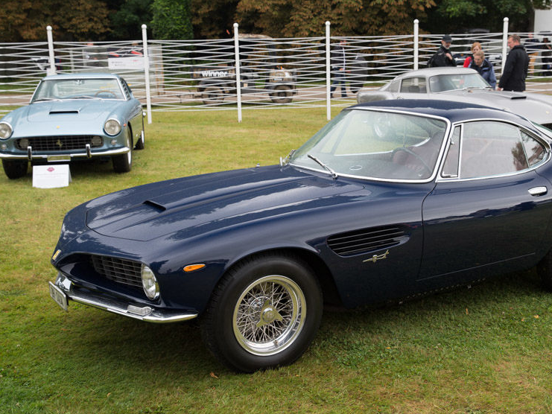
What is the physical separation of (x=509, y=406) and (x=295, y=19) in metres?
28.6

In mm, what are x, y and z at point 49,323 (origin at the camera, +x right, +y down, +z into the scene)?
(-1567, 807, 4586)

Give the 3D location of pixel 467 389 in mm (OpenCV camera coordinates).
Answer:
(1055, 1003, 3560)

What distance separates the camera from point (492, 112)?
4699 mm

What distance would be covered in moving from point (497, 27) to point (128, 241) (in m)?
34.7

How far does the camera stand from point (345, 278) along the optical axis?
3.83 metres

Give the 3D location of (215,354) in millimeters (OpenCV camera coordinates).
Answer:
(-331, 810, 3613)

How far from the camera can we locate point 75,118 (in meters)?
9.06

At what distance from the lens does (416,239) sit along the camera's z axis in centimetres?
399

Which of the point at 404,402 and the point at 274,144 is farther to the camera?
the point at 274,144

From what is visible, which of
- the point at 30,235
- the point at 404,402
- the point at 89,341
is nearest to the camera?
the point at 404,402

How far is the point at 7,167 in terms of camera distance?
9069 millimetres

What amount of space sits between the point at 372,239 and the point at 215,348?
3.69 feet

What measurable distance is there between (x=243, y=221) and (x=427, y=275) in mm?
1254

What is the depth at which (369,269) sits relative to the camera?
12.7 feet

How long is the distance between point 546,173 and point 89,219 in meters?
3.19

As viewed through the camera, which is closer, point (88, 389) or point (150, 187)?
point (88, 389)

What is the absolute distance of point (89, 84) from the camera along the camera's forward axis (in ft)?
34.4

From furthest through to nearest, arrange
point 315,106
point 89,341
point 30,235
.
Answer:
point 315,106 → point 30,235 → point 89,341

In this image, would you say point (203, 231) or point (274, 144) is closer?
point (203, 231)

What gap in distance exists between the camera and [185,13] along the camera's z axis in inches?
1093

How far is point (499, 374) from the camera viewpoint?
3.70 m

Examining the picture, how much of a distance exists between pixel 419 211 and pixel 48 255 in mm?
3534
